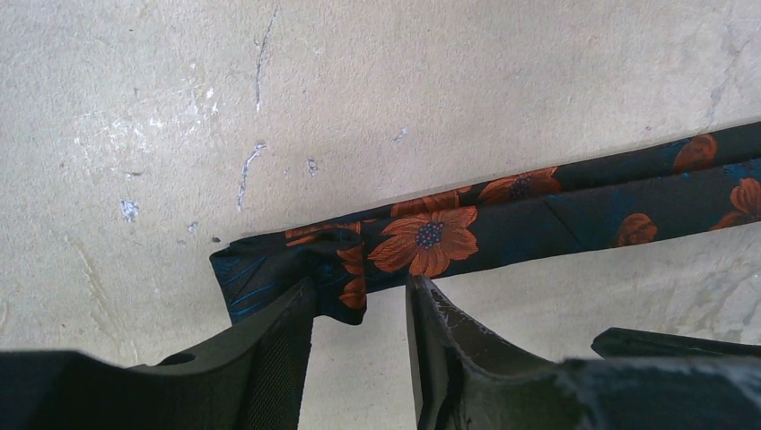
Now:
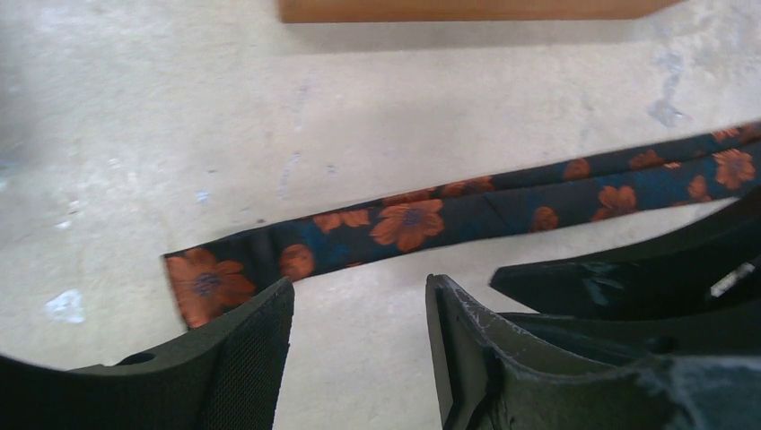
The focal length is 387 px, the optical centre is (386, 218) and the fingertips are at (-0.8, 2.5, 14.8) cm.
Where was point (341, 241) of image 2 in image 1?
[329, 264]
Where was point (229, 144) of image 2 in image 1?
[158, 133]
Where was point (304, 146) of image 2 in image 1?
[271, 132]
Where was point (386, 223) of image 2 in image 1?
[392, 243]
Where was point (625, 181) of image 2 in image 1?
out of view
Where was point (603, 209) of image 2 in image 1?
[733, 213]
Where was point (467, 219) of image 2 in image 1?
[514, 235]
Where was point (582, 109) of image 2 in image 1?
[721, 54]
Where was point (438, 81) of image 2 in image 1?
[483, 18]
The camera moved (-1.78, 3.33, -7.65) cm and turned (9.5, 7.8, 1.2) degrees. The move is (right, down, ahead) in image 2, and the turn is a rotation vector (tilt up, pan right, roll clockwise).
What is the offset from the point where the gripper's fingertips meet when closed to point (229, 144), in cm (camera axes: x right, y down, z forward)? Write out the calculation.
Match in image 1: (158, 133)
Lens distortion: small
Without the rotation = (158, 133) rotated by (-9.5, -7.8, -1.2) degrees = (85, 199)
Shift in x = 85 − 229 = -144 px
Pixels from centre = 85 − 386 = -301 px
Depth = (focal length × move right − pixels from centre × move ahead) ÷ shift = (387 × (-1.78) − (-301) × (-7.65)) ÷ (-144) = (-688.86 − 2302.65) ÷ (-144) = -2991.51 ÷ (-144) = 20.8 cm
Right of the camera = (x − centre x) × depth ÷ focal length = (229 − 386) × 20.8 ÷ 387 = -8.4 cm
Down from the camera = (y − centre y) × depth ÷ focal length = (144 − 218) × 20.8 ÷ 387 = -4.0 cm
From the fingertips = (right, down, depth) − fingertips = (-8.4, -4.0, 20.8) − (-0.8, 2.5, 14.8) = (-7.6, -6.5, 6.0) cm
Would the fingertips close on that exact spot? no
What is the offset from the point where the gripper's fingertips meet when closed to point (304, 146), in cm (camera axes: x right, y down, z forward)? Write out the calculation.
Match in image 1: (271, 132)
Lens distortion: small
Without the rotation = (271, 132) rotated by (-9.5, -7.8, -1.2) degrees = (213, 198)
Shift in x = 213 − 304 = -91 px
Pixels from centre = 213 − 386 = -173 px
Depth = (focal length × move right − pixels from centre × move ahead) ÷ shift = (387 × (-1.78) − (-173) × (-7.65)) ÷ (-91) = (-688.86 − 1323.45) ÷ (-91) = -2012.31 ÷ (-91) = 22.1 cm
Right of the camera = (x − centre x) × depth ÷ focal length = (304 − 386) × 22.1 ÷ 387 = -4.7 cm
Down from the camera = (y − centre y) × depth ÷ focal length = (146 − 218) × 22.1 ÷ 387 = -4.1 cm
From the fingertips = (right, down, depth) − fingertips = (-4.7, -4.1, 22.1) − (-0.8, 2.5, 14.8) = (-3.9, -6.6, 7.3) cm
Would the fingertips close on that exact spot? no
